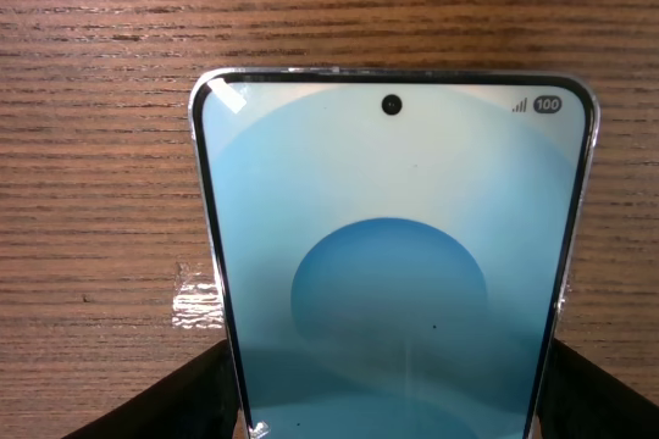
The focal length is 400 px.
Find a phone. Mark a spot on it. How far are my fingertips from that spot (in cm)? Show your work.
Where the fingertips would meet: pixel (384, 360), depth ≈ 9.5 cm
Phone: pixel (394, 178), depth ≈ 6.7 cm
Forward = object depth - fingertip depth = 6.7 - 9.5 = -2.8 cm
Right of the fingertips ≈ 0.2 cm
Down from the fingertips ≈ -4.1 cm
Distance = sqrt(forward^2 + right^2 + down^2) = sqrt((-2.8)^2 + 0.2^2 + (-4.1)^2) = 5.0 cm
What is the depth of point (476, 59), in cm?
7.2
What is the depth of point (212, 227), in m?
0.07
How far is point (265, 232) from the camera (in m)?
0.07
